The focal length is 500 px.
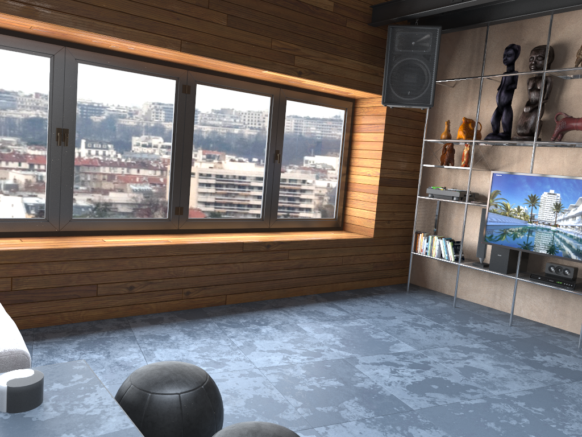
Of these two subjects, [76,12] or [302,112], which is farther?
[302,112]

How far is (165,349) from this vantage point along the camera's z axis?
3164mm

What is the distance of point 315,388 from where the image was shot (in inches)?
109

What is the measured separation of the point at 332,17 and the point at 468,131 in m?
1.62

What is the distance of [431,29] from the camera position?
4366 mm

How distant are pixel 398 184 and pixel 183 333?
2867mm

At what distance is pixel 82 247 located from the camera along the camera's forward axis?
3.45 meters

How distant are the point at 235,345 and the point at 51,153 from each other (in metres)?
1.93

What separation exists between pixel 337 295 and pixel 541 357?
1843 millimetres

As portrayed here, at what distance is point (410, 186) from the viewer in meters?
5.44

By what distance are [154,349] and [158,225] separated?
1.36 m

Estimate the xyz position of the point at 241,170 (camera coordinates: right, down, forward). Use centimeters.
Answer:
(-46, -43, 468)

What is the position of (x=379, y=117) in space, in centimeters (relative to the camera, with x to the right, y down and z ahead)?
(90, -102, 512)

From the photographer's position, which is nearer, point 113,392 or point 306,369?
point 113,392

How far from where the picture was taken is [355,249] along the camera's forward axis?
5.06 metres

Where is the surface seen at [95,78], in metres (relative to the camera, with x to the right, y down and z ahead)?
(-1.47, -1.04, 3.80)

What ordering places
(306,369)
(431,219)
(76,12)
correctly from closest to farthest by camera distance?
(306,369)
(76,12)
(431,219)

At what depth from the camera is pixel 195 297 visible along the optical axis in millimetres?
4034

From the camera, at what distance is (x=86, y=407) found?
1547 mm

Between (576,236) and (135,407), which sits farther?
(576,236)

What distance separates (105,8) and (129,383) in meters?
2.62

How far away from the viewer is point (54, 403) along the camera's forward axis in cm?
155

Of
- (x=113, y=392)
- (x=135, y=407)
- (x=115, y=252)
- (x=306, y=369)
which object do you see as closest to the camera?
(x=135, y=407)
